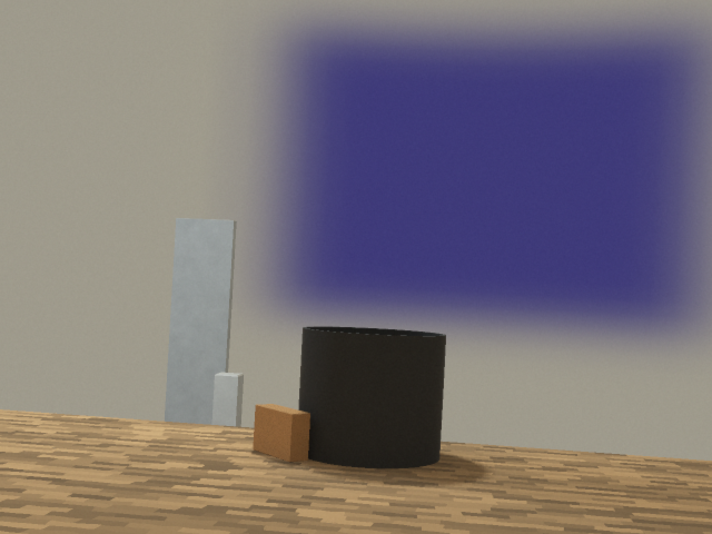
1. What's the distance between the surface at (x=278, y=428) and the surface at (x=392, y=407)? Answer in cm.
About 15 cm
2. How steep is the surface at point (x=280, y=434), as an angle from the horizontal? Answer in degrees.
About 90 degrees
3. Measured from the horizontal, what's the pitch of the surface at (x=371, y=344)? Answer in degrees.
About 90 degrees
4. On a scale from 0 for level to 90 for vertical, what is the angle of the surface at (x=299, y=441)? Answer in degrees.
About 90 degrees
